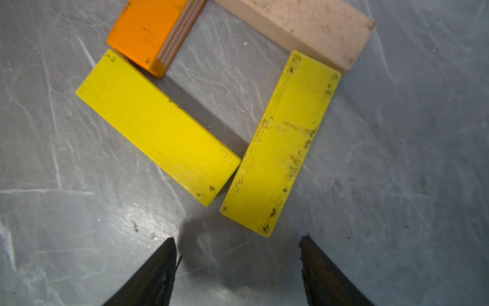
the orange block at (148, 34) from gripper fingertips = 5in.
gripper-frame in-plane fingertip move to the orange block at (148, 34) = 2in left, then 4in up.
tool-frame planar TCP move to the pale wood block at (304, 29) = 1in right, then 4in up.
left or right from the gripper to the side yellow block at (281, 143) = Right.
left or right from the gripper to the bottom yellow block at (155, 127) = Left.
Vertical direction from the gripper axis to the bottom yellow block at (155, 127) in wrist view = Up.
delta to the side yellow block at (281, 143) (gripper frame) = 1in right, then 2in up, then 1in forward.
